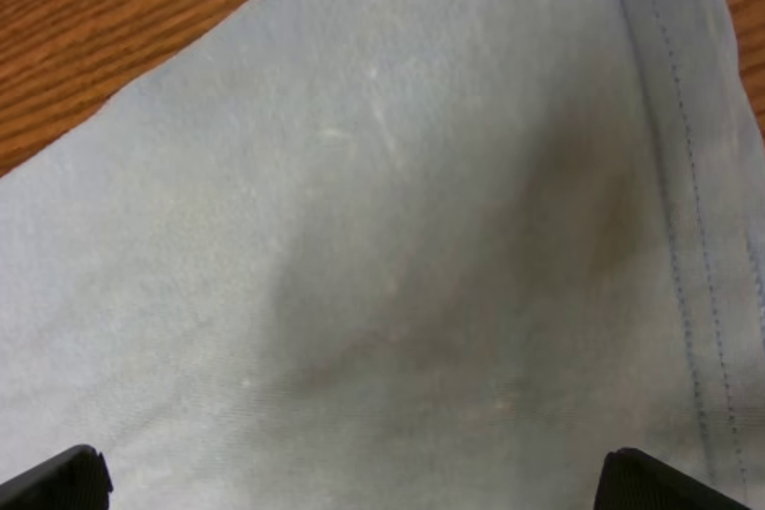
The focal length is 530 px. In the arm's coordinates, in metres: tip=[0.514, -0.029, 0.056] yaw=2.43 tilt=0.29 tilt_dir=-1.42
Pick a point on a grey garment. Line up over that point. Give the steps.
Grey garment: at (387, 270)
Where the gripper would land: (399, 356)
Offset right in the image ≈ -0.004 m
Offset up in the image ≈ 0.024 m
Image right, in the arm's axes = (cos(yaw), sin(yaw)) = (cos(2.43), sin(2.43)) = (-0.757, 0.653)
Image up, in the arm's axes = (-sin(yaw), cos(yaw)) = (-0.653, -0.757)
Move = offset right × image right + offset up × image up = -0.004 × (-0.757, 0.653) + 0.024 × (-0.653, -0.757) = (-0.013, -0.021) m
New position = tip + move = (0.514, -0.029) + (-0.013, -0.021) = (0.501, -0.050) m
Length of the move = √((-0.013)² + (-0.021)²) = 0.025 m
Lined up before moving (within 0.02 m)? 0.025 ≥ 0.02, so no
